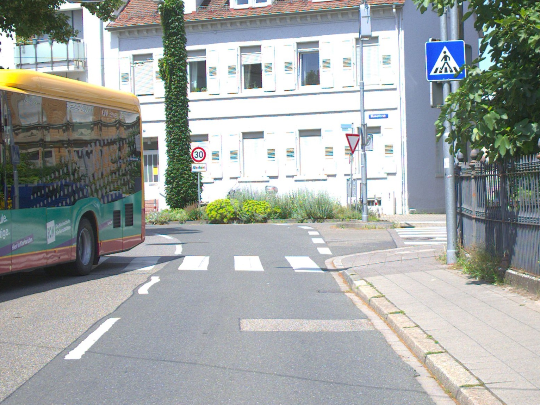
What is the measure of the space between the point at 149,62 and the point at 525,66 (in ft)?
130

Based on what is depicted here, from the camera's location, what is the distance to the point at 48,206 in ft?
57.2

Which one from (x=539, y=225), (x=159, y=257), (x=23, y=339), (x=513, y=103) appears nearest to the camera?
(x=23, y=339)

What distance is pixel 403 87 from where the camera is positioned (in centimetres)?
4830

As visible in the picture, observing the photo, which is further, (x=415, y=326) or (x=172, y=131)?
(x=172, y=131)

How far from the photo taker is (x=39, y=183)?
58.1 ft

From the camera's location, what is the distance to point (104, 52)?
53619mm

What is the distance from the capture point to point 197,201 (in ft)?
153

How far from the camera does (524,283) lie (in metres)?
14.1

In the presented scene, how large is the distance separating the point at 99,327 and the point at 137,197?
9.35 metres

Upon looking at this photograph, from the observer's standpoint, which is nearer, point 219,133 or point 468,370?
point 468,370

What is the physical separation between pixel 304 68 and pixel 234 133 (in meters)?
4.13

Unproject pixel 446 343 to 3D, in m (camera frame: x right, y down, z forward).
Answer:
(1.52, 1.21, 10.42)

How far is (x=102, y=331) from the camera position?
11922mm

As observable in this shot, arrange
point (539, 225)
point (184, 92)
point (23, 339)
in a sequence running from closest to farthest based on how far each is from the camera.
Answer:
point (23, 339), point (539, 225), point (184, 92)

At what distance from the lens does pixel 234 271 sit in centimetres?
2014

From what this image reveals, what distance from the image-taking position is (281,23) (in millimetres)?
50169

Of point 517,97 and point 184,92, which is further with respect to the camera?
point 184,92

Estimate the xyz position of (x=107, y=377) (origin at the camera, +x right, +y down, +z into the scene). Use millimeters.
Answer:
(-1247, 1336, 9301)

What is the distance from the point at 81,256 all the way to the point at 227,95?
1297 inches

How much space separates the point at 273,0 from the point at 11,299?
42.1m

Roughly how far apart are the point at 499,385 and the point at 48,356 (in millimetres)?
4104

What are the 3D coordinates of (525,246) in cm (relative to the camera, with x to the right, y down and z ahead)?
(303, 52, 1430)
